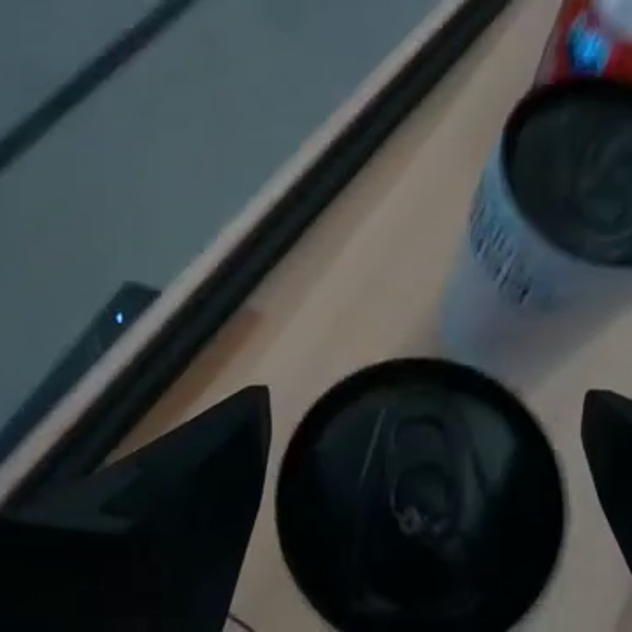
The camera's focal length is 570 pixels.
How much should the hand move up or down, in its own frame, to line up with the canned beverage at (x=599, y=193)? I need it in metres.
Move 0.038 m up.
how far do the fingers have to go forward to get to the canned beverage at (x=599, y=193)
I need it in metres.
Something like 0.040 m.
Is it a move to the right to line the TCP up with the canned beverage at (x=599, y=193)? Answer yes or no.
Yes.
